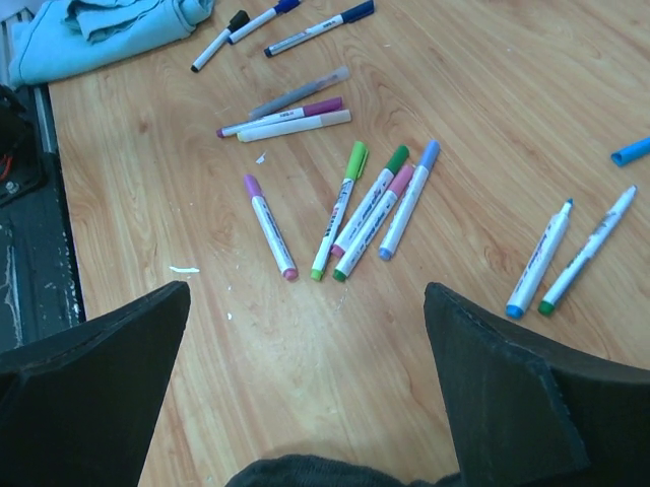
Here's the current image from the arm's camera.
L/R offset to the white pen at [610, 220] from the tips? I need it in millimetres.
229 mm to the right
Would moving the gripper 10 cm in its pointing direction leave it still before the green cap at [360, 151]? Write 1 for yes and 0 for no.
1
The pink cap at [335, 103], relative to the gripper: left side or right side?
Right
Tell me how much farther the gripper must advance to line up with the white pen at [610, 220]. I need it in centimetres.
12.6 cm
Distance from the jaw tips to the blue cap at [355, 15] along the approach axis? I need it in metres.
0.420 m
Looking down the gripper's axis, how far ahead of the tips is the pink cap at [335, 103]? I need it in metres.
0.292 m
